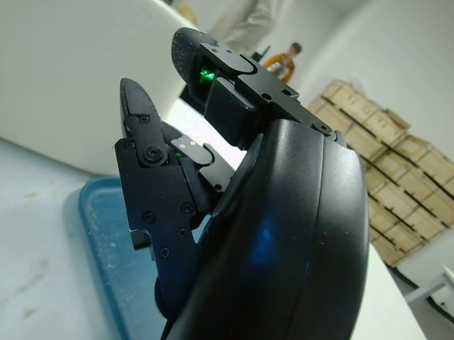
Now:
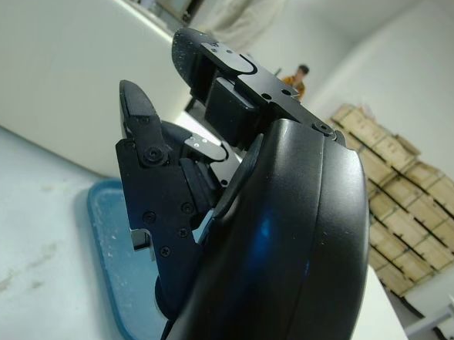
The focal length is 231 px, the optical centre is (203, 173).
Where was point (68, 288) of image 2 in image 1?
[66, 312]
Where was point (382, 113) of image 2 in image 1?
[372, 88]
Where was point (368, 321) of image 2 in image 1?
[376, 301]
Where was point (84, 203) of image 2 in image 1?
[75, 208]
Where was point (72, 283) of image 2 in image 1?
[69, 305]
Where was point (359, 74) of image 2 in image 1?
[349, 48]
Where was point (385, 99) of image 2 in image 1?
[375, 74]
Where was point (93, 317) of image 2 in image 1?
out of view
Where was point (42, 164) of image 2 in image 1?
[21, 166]
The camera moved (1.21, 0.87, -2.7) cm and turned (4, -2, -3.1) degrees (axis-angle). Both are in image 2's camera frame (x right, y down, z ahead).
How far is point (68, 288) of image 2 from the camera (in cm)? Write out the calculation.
In image 1: (66, 312)
Lens distortion: small
Without the rotation = (66, 312) rotated by (-4, 2, 3.1) degrees = (63, 324)
Shift in y = 324 - 288 = 36 px
Pixels from centre = 324 - 173 = 151 px
Depth = (focal length × move down - pixels from centre × move ahead) / shift = (231 × 0.87 - 151 × (-2.7)) / 36 = (200.97 - (-407.7)) / 36 = 608.67 / 36 = 16.9 cm
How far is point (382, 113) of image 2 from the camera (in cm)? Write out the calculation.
In image 1: (372, 88)
Lens distortion: small
Without the rotation = (372, 88) rotated by (-4, 2, 3.1) degrees = (385, 113)
Shift in x = 385 - 382 = 3 px, too small to triangulate
Depth by eye ≈ 292.6 cm
